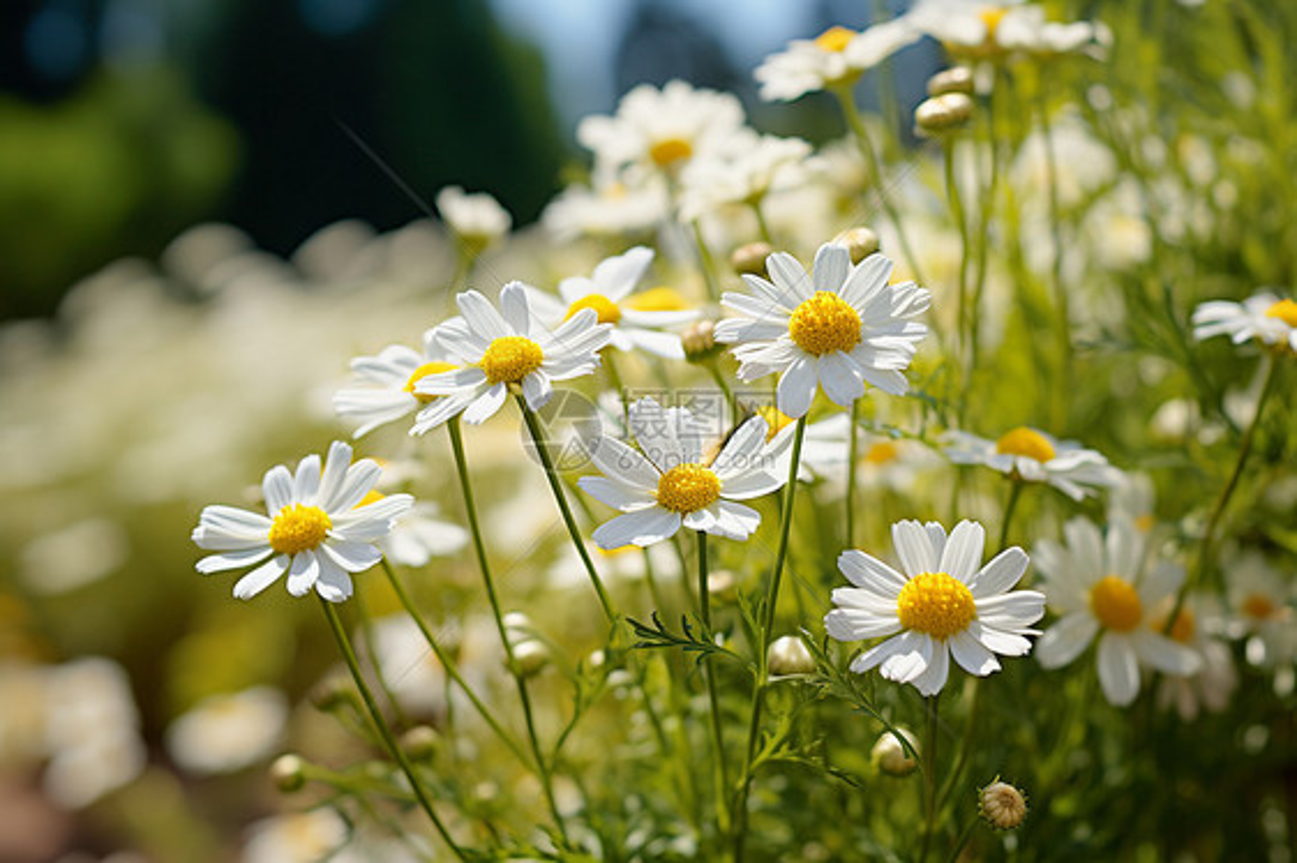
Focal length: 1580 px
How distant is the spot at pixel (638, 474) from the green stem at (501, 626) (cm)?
3.5 centimetres
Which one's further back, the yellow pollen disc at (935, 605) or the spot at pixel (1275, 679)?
the spot at pixel (1275, 679)
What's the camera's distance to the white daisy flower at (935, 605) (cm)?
24.6 centimetres
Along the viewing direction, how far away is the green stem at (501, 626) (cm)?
26.3 centimetres
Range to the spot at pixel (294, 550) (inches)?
10.3 inches
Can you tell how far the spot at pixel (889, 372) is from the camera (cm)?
24.8 centimetres
